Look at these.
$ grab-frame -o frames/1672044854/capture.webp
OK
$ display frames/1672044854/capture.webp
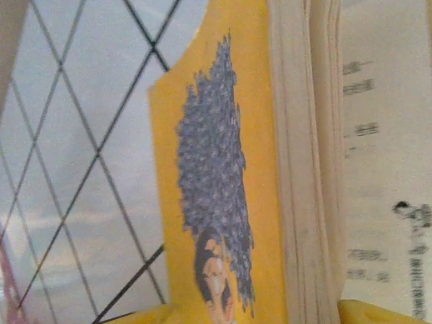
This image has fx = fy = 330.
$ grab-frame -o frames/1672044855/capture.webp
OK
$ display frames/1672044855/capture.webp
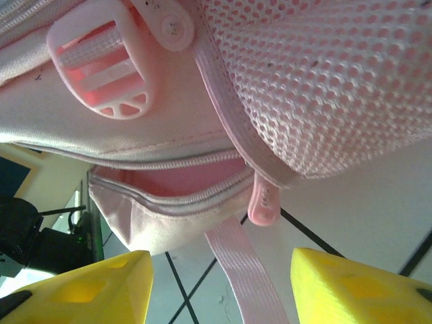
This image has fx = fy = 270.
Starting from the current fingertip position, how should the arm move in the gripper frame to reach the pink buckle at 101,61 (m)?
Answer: left 0.044, then up 0.063, then forward 0.034
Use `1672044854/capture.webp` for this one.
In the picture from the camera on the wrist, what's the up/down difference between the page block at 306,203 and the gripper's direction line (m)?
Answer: up 0.037
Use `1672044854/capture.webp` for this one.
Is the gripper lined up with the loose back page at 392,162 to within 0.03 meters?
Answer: no
